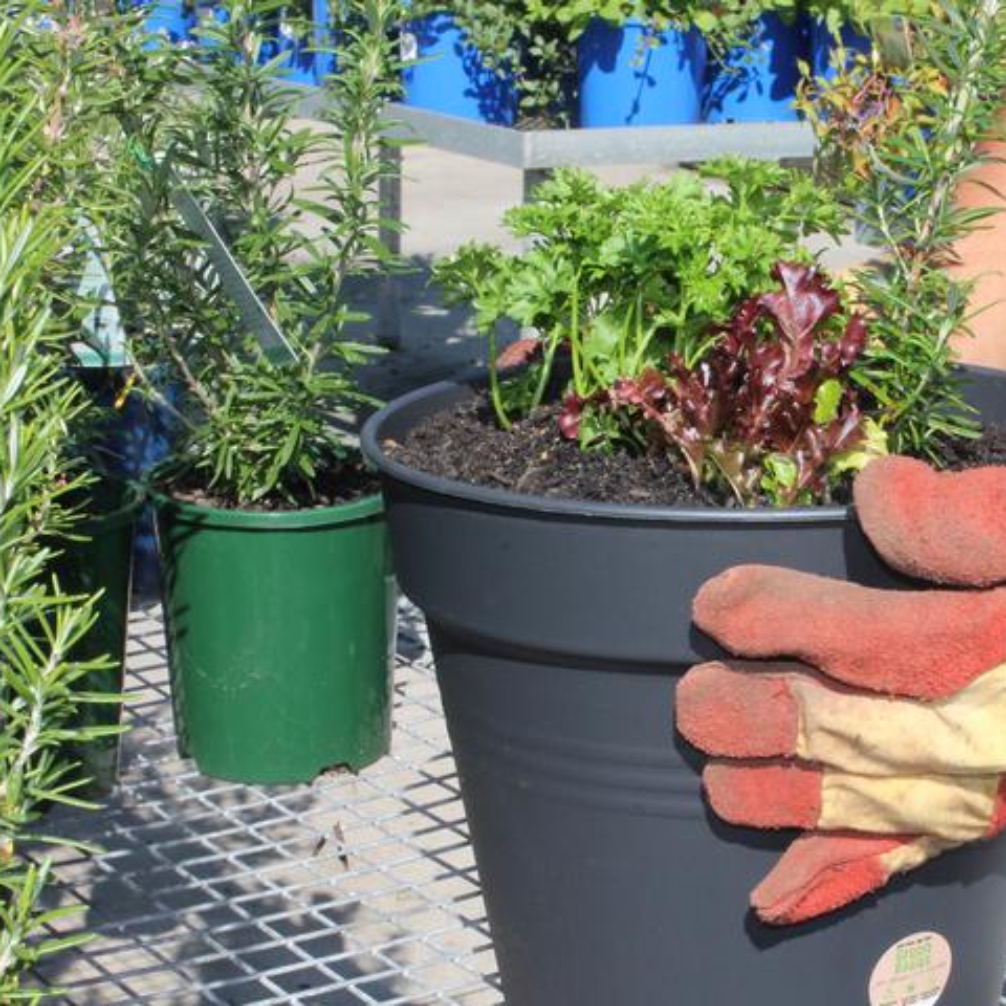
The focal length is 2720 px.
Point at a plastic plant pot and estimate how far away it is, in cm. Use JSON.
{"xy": [110, 623], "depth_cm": 144.8}
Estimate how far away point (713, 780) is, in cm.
94.3
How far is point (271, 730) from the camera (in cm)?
146.6
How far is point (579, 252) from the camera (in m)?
1.04
